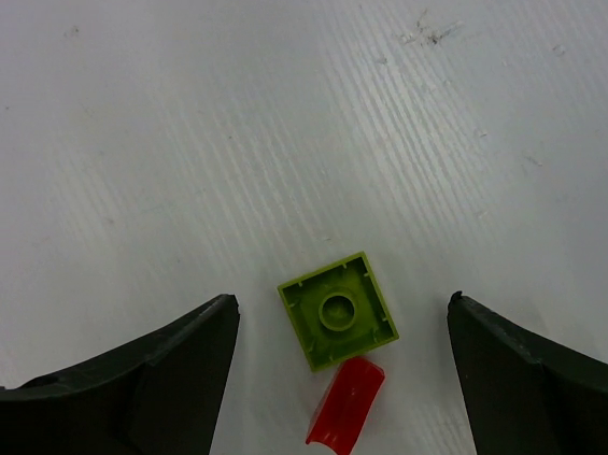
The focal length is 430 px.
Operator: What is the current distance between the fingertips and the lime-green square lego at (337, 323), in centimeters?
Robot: 0.7
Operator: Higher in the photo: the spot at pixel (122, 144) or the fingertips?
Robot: the spot at pixel (122, 144)
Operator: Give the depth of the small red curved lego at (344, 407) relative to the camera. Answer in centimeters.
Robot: 15.1
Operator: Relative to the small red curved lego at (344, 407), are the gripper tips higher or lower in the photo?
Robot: higher
